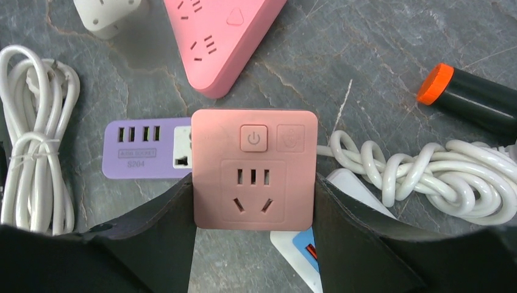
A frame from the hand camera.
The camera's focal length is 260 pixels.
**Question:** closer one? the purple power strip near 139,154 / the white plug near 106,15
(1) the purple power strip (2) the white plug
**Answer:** 1

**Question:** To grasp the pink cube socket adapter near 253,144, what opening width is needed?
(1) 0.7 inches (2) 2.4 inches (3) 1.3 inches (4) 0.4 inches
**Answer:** 2

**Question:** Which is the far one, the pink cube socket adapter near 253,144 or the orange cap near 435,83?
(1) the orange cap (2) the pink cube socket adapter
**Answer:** 1

